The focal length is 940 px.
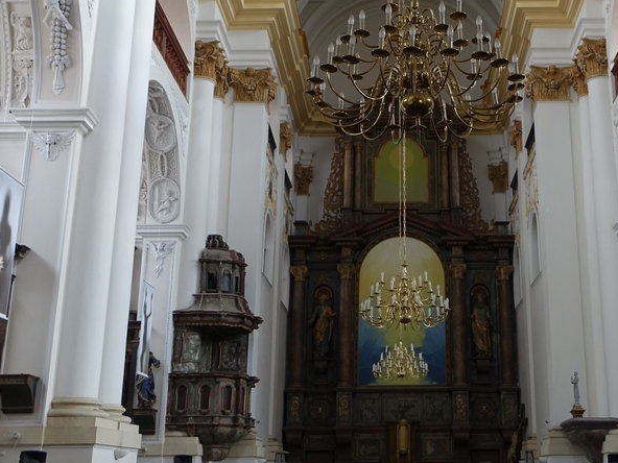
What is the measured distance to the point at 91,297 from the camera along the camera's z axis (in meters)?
8.45

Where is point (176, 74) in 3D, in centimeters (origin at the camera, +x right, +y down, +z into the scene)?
(-176, -211, 1270)

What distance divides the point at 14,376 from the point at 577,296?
8.64 m

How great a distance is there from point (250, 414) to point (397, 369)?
267cm

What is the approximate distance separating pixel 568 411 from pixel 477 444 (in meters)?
5.36

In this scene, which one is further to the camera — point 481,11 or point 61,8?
point 481,11

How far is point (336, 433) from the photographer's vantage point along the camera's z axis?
18795 millimetres

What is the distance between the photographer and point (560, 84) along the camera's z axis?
14.3 meters

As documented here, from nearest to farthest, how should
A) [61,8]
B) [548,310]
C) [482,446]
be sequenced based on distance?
[61,8] < [548,310] < [482,446]

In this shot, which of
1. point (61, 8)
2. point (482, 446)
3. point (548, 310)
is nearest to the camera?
point (61, 8)

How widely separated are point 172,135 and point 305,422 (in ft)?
27.5

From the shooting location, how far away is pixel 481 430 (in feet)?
61.5

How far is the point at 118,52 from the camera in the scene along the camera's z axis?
8951 mm

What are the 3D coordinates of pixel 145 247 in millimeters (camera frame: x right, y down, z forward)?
(-2097, 190, 12594)

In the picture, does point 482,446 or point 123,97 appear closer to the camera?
point 123,97

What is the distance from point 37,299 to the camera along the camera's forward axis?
8.28m

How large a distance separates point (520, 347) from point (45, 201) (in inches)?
501

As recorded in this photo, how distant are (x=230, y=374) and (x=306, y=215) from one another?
9.54 metres

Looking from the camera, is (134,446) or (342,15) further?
(342,15)

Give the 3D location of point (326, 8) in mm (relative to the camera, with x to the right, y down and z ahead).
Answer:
(384, -5109, 21307)

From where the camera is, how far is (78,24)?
868cm

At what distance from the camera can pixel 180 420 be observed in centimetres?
1204

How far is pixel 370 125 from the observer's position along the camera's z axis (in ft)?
34.6
